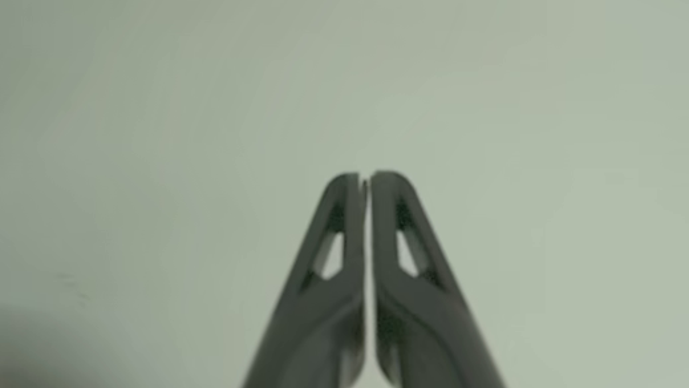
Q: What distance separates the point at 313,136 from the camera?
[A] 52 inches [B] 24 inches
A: B
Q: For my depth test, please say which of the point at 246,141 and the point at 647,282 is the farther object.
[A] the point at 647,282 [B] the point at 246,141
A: A
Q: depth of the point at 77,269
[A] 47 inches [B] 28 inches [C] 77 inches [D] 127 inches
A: B
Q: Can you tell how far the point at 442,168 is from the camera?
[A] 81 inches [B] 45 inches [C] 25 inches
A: C
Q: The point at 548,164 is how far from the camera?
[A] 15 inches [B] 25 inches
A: B
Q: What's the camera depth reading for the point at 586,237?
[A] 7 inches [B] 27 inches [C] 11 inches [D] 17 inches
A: B
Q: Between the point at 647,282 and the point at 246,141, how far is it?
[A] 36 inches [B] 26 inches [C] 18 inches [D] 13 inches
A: C
